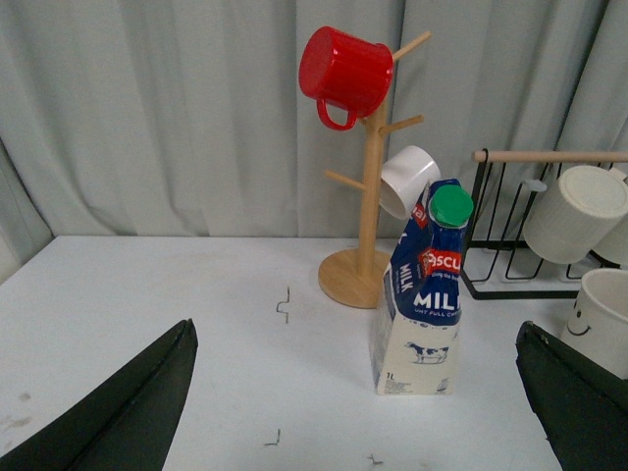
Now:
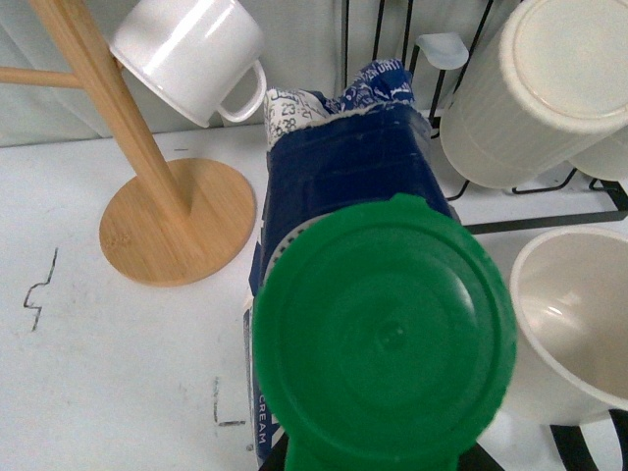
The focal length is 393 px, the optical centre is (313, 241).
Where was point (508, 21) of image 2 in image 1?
[561, 177]
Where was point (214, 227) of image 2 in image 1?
hidden
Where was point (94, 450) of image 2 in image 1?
[346, 378]
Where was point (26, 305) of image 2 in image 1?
[277, 311]
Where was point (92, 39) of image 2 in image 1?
[380, 172]
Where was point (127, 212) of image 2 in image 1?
[334, 269]
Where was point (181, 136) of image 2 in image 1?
[349, 239]
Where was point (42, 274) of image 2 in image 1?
[283, 297]
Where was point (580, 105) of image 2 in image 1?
[599, 209]
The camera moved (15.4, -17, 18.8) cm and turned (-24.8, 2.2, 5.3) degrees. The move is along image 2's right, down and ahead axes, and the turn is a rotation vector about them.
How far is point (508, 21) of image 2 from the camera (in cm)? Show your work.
Same point in image 1: (561, 177)
Lens distortion: small
Corrected for the turn = (561, 177) rotated by (24.8, -2.2, -5.3) degrees = (571, -48)
Parallax in y = -48 − 21 = -69 px
Pixels from centre = -48 − 241 = -289 px
Depth = (focal length × move down − pixels from centre × move ahead) / parallax = (393 × (-17) − (-289) × 18.8) / (-69) = (-6681 − (-5433.2)) / (-69) = -1247.8 / (-69) = 18.1 cm
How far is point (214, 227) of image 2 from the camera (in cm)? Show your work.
Same point in image 1: hidden, so can't triangulate
Depth by eye ≈ 31.0 cm
